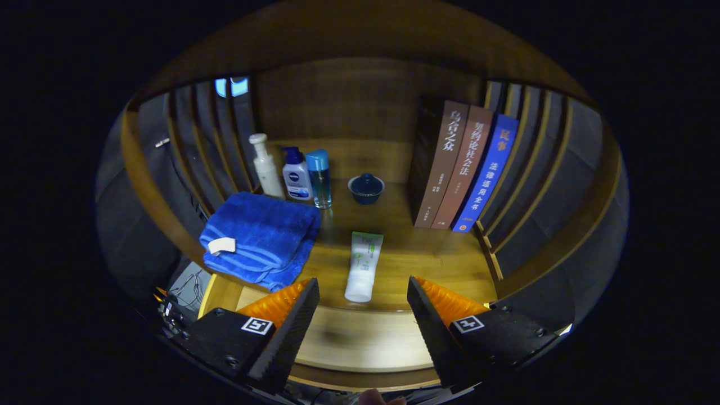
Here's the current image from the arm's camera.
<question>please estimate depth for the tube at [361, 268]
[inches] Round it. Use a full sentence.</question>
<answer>Looking through the camera, the tube at [361, 268] is about 10 inches away.</answer>
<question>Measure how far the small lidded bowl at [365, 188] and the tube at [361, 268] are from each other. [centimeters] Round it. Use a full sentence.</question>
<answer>As the crow flies, the small lidded bowl at [365, 188] to the tube at [361, 268] is 19 centimeters.</answer>
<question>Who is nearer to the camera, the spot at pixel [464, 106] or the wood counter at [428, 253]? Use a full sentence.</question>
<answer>Comparing how far the spot at pixel [464, 106] and the wood counter at [428, 253] are from the camera, the nearer is the spot at pixel [464, 106].</answer>
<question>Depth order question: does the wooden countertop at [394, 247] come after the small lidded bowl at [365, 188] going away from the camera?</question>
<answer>No</answer>
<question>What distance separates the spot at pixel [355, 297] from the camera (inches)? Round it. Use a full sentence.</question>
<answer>The estimated depth of the spot at pixel [355, 297] from the camera is 8 inches.</answer>
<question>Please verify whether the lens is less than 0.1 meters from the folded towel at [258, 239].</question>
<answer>No</answer>
